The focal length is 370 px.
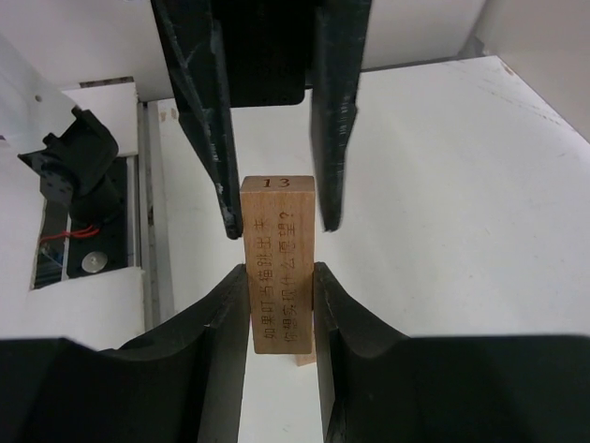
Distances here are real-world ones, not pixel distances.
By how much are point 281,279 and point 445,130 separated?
0.58 metres

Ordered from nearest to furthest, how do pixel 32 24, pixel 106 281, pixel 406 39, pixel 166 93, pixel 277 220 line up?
1. pixel 277 220
2. pixel 106 281
3. pixel 32 24
4. pixel 166 93
5. pixel 406 39

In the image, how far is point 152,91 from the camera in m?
0.72

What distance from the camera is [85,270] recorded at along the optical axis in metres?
0.45

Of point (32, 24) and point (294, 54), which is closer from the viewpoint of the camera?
point (294, 54)

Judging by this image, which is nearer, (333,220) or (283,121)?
(333,220)

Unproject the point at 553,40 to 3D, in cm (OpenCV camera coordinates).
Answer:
(44.6, -31.3, 63.5)

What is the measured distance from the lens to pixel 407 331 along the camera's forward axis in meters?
0.42

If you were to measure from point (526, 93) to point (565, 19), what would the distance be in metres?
0.12

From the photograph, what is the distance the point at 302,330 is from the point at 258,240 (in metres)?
0.04

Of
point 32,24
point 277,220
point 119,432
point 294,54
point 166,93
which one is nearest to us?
point 119,432

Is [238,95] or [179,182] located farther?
[179,182]

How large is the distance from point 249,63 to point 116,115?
1.801ft

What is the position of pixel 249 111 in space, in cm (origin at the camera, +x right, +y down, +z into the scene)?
(-7.9, -18.9, 64.1)

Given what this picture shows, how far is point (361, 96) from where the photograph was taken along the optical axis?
0.67 metres

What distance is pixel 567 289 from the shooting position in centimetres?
45.2

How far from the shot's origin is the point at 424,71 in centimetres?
72.4

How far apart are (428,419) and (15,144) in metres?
0.46

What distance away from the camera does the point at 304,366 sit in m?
0.39

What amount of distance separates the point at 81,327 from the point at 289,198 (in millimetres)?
397

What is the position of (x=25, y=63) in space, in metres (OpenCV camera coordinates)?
(-0.259, -0.152, 0.353)

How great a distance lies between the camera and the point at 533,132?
623 mm

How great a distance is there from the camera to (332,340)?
0.07 meters
